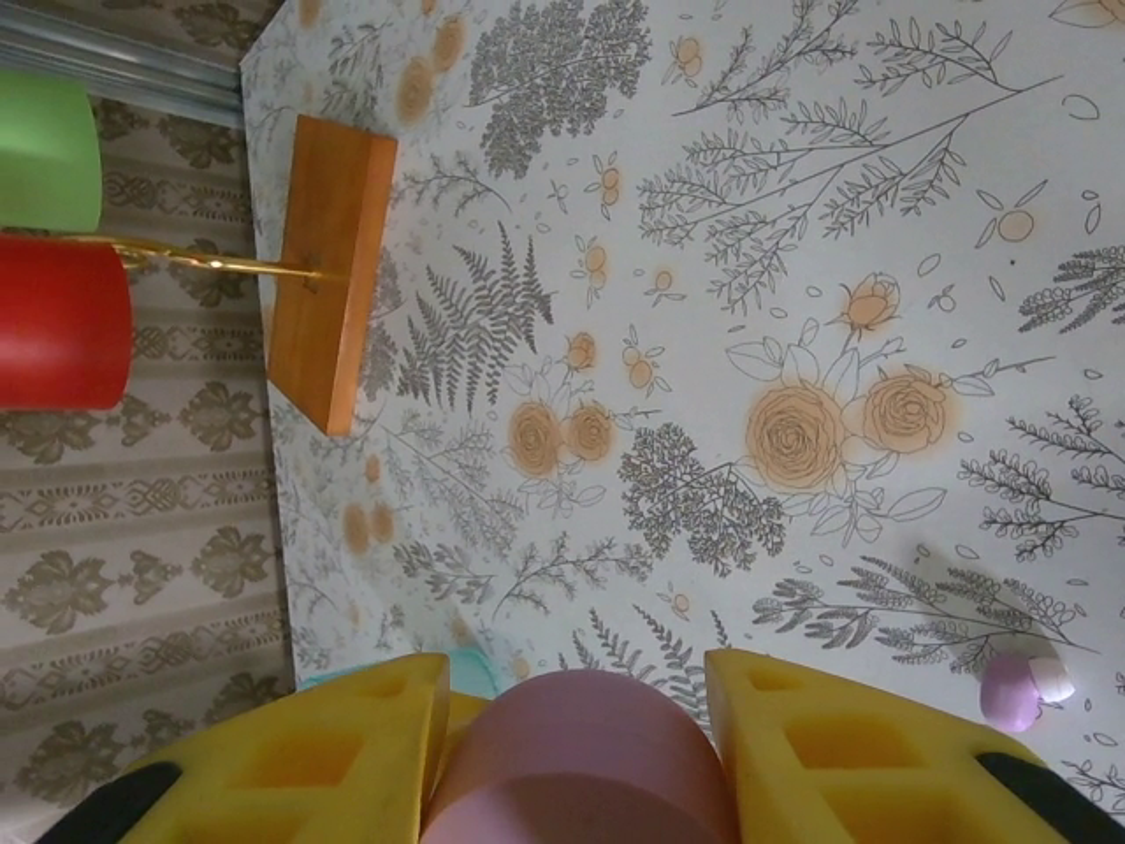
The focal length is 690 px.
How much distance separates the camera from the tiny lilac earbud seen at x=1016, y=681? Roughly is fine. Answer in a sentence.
In this image, the depth of the tiny lilac earbud seen at x=1016, y=681 is roughly 8 in.

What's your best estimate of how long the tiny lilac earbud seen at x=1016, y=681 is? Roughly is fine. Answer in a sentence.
The longest side of the tiny lilac earbud seen at x=1016, y=681 is approximately 1 in.

